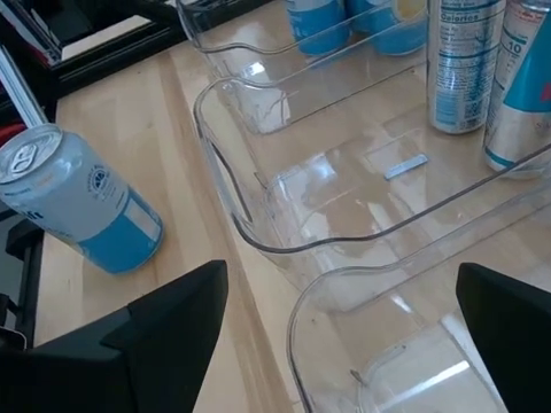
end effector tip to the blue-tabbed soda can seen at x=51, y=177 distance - 9.0 in
